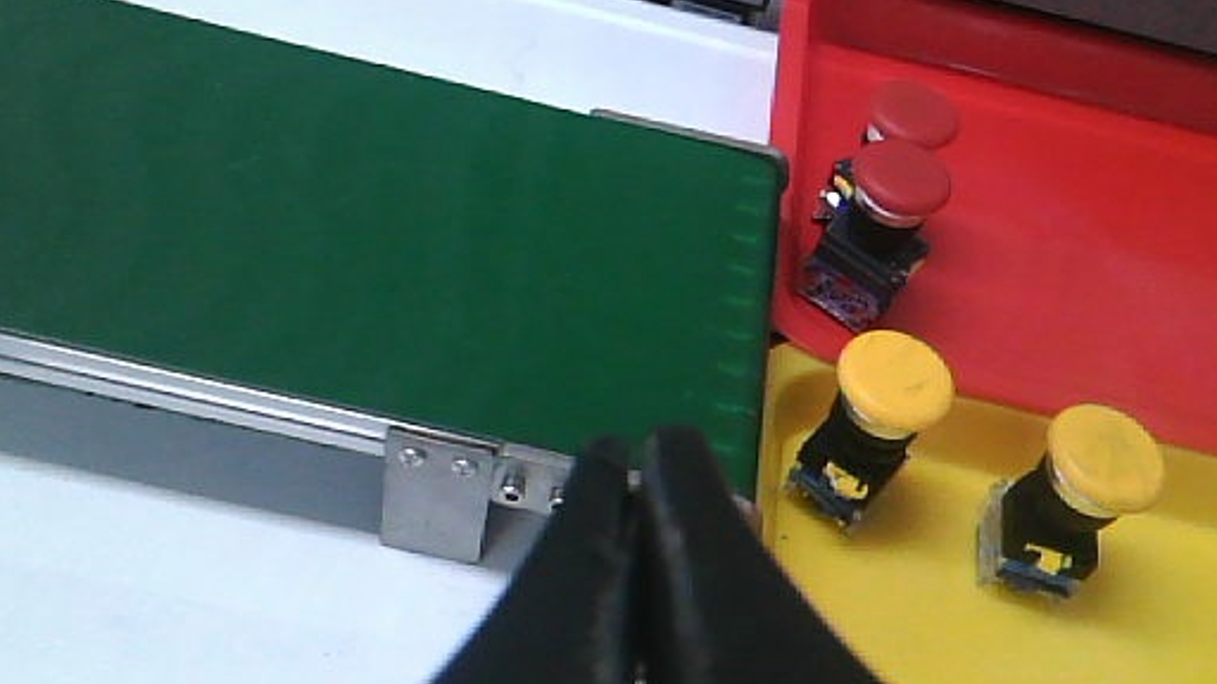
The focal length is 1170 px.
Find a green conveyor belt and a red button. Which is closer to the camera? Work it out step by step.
Green conveyor belt: pixel (127, 181), depth: about 38.3 cm
Red button: pixel (909, 110), depth: about 46.6 cm
Depths: 38.3 < 46.6
Closer: green conveyor belt
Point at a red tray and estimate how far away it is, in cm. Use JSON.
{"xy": [1168, 241], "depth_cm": 55.4}
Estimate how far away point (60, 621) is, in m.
0.354
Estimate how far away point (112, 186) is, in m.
0.380
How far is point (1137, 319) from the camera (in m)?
0.517
